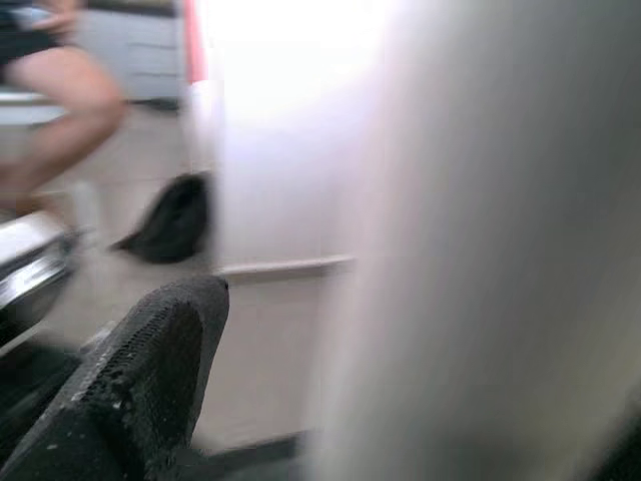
Work out how far the surface at (x=87, y=390) is from the surface at (x=114, y=397).
Answer:
0.4 cm
I want to know how far the surface at (x=114, y=397) is from the camera.
a. 3.2 cm
b. 6.1 cm
c. 1.7 cm
Answer:
b. 6.1 cm
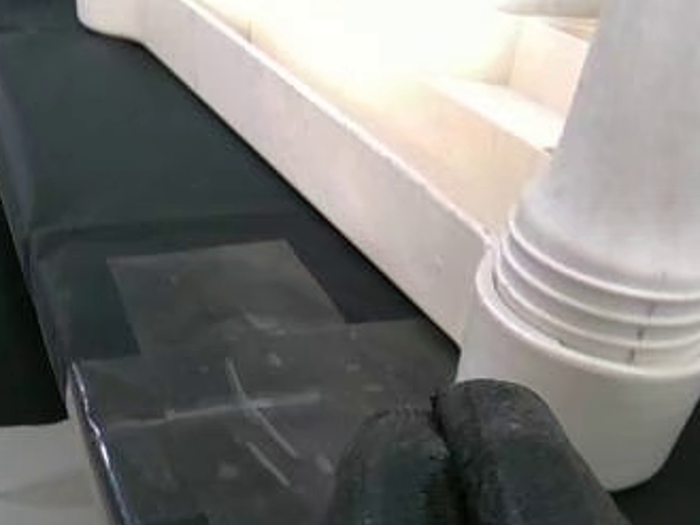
Work out how far the surface at (x=260, y=126) is from the surface at (x=211, y=341).
a. 11.2 cm
b. 17.8 cm
Answer:
a. 11.2 cm
I want to know how far the surface at (x=294, y=305) is from the camera.
a. 42.2 cm
b. 22.7 cm
c. 78.4 cm
Answer:
b. 22.7 cm
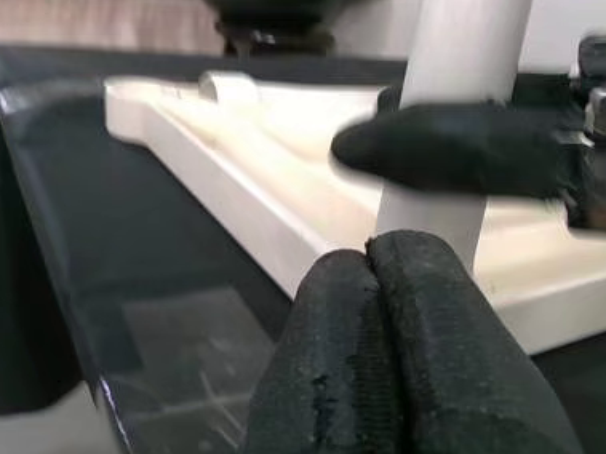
Work out how far the surface at (x=362, y=285) is from the surface at (x=192, y=242).
a. 12.9 cm
b. 26.3 cm
Answer:
b. 26.3 cm
I want to know how far the surface at (x=197, y=165) is from the camera.
a. 26.3 cm
b. 36.8 cm
Answer:
b. 36.8 cm
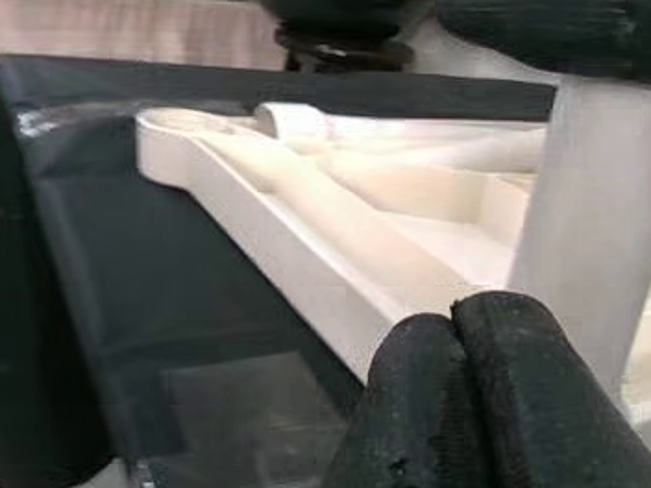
Work out how far the surface at (x=481, y=328) is from the surface at (x=287, y=459).
a. 11.5 cm
b. 7.9 cm
c. 16.7 cm
d. 24.4 cm
Answer:
c. 16.7 cm
I want to know how far the surface at (x=287, y=459) is from the camera.
a. 8.3 cm
b. 23.5 cm
c. 14.0 cm
Answer:
b. 23.5 cm
